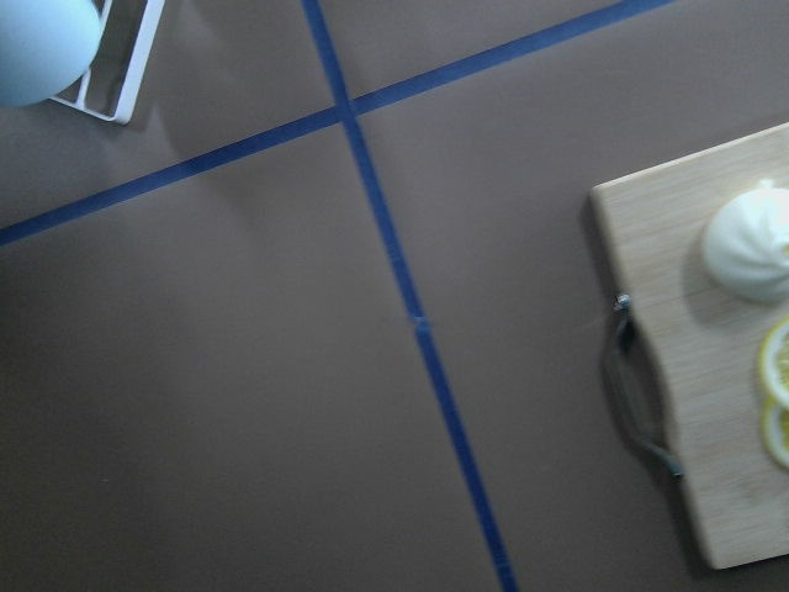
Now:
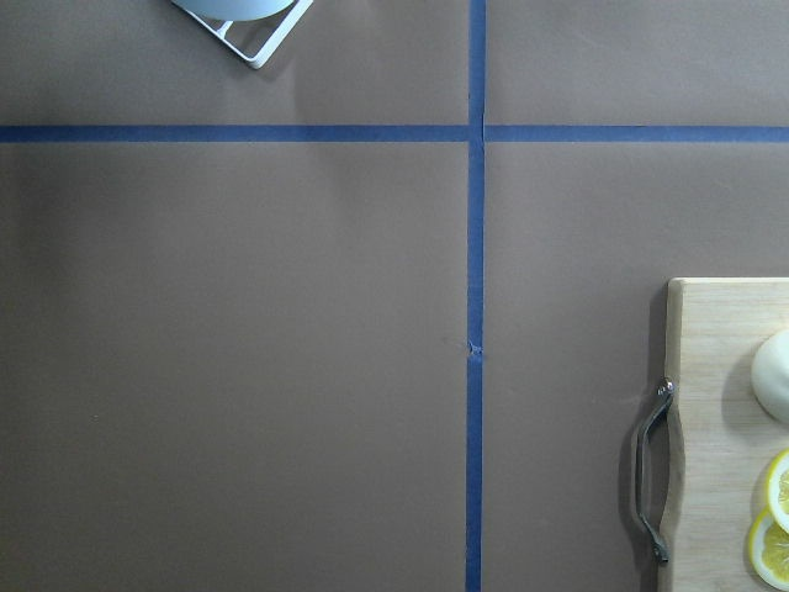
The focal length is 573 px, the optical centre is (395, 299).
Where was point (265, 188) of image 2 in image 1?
[171, 232]
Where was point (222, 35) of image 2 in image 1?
[81, 105]
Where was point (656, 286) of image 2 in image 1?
[579, 201]
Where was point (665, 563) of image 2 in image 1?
[679, 477]
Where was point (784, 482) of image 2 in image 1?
[781, 363]
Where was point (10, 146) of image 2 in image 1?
out of view
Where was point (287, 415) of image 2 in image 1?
[262, 436]
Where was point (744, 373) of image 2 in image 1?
[697, 262]
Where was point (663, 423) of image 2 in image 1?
[634, 337]
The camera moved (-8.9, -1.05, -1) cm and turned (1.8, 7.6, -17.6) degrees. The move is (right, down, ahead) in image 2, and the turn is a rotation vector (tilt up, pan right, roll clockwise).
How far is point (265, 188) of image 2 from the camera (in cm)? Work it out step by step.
In image 1: (171, 232)
Lens distortion: small
Without the rotation = (171, 232) rotated by (-1.8, -7.6, 17.6) degrees = (111, 166)
Shift in x = 111 - 265 = -154 px
Pixels from centre = 111 - 395 = -284 px
Depth = (focal length * move right - pixels from centre * move ahead) / shift = (573 * (-8.9) - (-284) * (-1)) / (-154) = (-5099.7 - 284) / (-154) = -5383.7 / (-154) = 35.0 cm
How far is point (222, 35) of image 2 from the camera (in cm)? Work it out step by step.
In image 1: (81, 105)
Lens distortion: small
Without the rotation = (81, 105) rotated by (-1.8, -7.6, 17.6) degrees = (59, 7)
Shift in x = 59 - 222 = -163 px
Pixels from centre = 59 - 395 = -336 px
Depth = (focal length * move right - pixels from centre * move ahead) / shift = (573 * (-8.9) - (-336) * (-1)) / (-163) = (-5099.7 - 336) / (-163) = -5435.7 / (-163) = 33.3 cm
